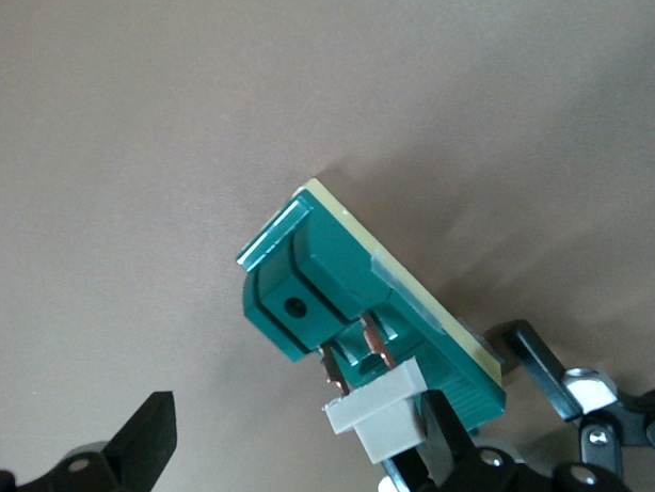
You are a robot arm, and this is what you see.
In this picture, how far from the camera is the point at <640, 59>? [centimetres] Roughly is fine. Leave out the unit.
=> 13
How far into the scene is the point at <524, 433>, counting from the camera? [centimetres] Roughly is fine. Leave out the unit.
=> 20
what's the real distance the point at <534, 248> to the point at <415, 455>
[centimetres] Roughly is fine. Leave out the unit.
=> 9
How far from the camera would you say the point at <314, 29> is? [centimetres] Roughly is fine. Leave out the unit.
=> 15
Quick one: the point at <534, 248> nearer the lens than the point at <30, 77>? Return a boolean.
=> true
